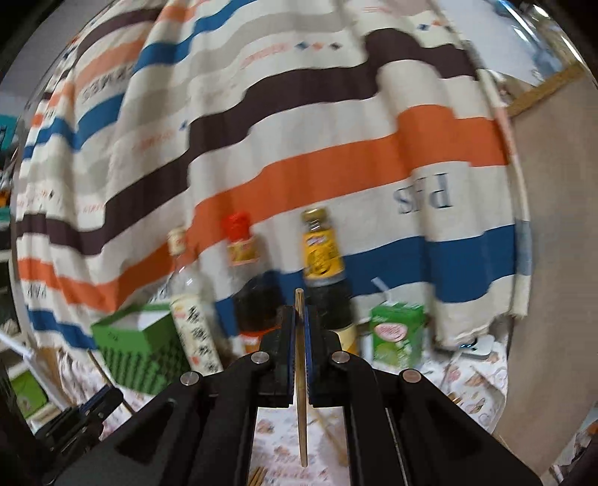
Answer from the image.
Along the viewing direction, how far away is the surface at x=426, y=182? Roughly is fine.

around 8 inches

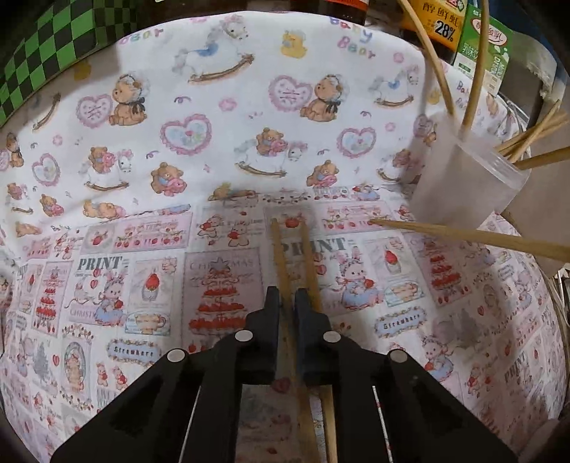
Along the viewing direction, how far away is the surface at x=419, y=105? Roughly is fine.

around 5 inches

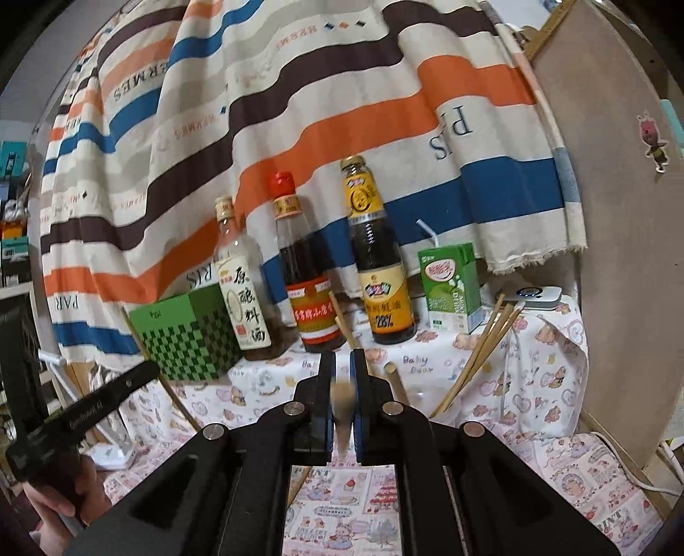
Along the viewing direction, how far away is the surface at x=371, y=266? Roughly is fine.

around 12 inches

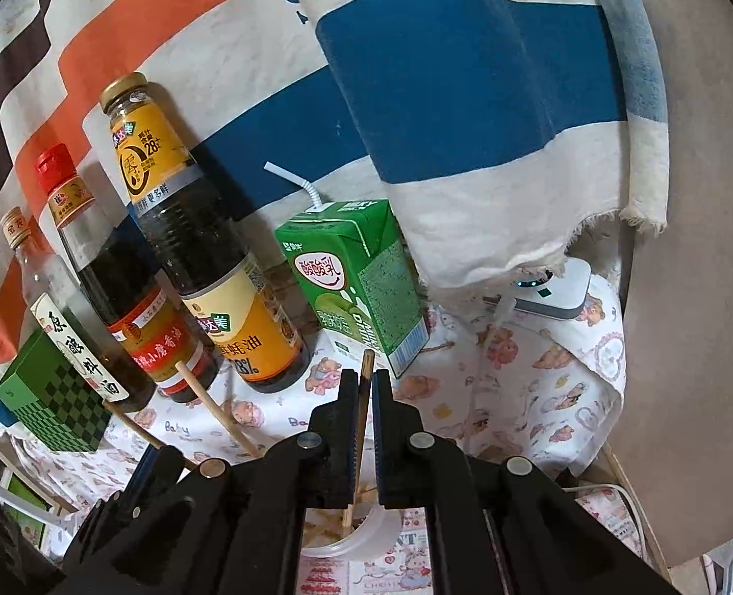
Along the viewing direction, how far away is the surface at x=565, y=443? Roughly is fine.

around 11 inches

